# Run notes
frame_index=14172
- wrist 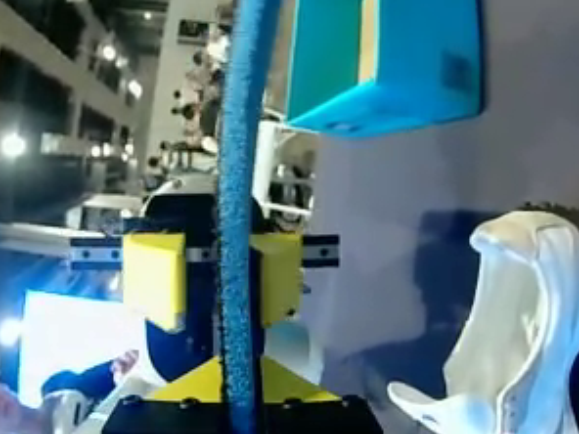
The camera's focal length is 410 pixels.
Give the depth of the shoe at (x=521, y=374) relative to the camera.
Relative to the camera, the shoe at (x=521, y=374) sits at a depth of 0.2 m.
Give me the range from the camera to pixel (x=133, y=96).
From the viewpoint of this photo, pixel (x=133, y=96) is 6.9 m away.
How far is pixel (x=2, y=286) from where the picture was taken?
The depth of pixel (x=2, y=286) is 5.9 m.
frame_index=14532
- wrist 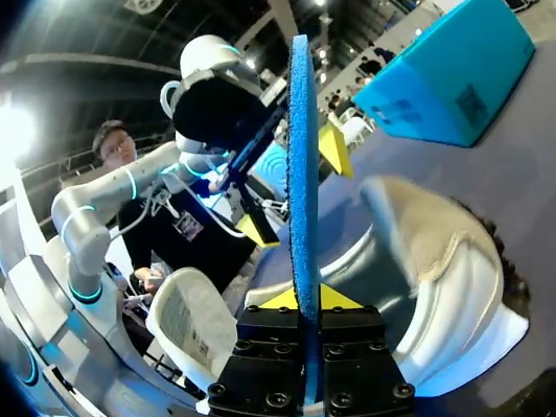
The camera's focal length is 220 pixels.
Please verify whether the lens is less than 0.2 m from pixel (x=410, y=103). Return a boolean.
false
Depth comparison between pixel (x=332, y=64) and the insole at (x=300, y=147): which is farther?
For pixel (x=332, y=64) versus the insole at (x=300, y=147), the deeper object is pixel (x=332, y=64).
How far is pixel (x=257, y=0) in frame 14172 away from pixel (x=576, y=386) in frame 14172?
A string stretched from pixel (x=257, y=0) in frame 14172 to pixel (x=576, y=386) in frame 14172 would measure 0.4 m.
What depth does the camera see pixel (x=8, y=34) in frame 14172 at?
The range from the camera to pixel (x=8, y=34) in frame 14172 is 5.0 m.
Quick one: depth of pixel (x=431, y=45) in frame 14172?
Measured from the camera, pixel (x=431, y=45) in frame 14172 is 0.4 m away.
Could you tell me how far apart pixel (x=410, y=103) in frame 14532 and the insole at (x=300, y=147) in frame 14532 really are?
The direct distance between pixel (x=410, y=103) in frame 14532 and the insole at (x=300, y=147) in frame 14532 works out to 0.3 m.
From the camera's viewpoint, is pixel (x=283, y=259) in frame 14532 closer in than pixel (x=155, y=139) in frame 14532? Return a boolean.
true
